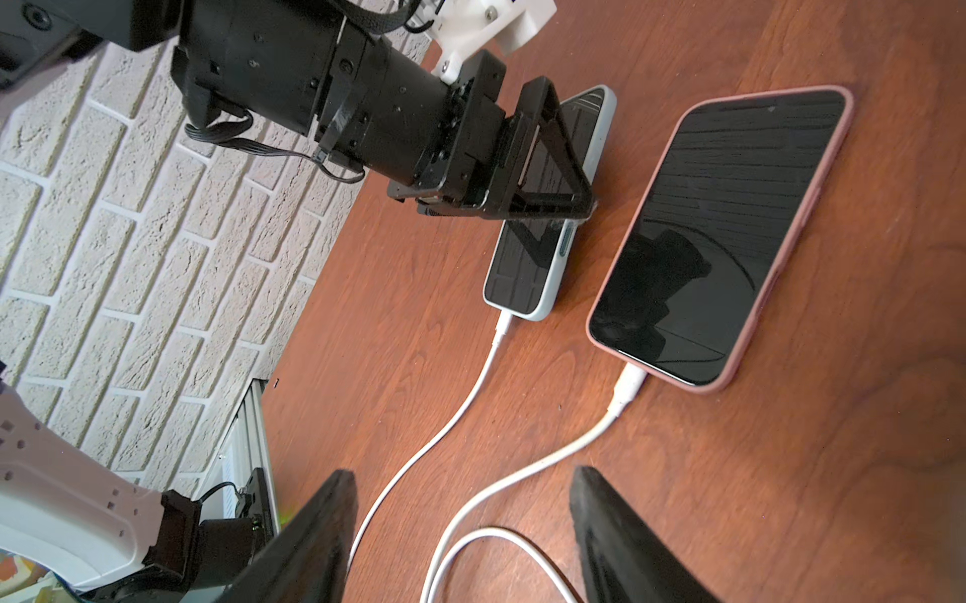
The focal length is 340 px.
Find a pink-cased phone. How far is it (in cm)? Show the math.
Location: (721, 234)
Edge pixels: (648, 373), (780, 90)
Size in pixels = sqrt((780 - 648)^2 + (373 - 90)^2) = 312 px
Actual size ≈ 15.3 cm
Distance from the camera = focal length * actual size / size in pixels = 340 * 15.3 / 312 = 16.7 cm
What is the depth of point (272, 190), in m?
0.572
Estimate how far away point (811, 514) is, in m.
0.128
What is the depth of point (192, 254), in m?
0.541
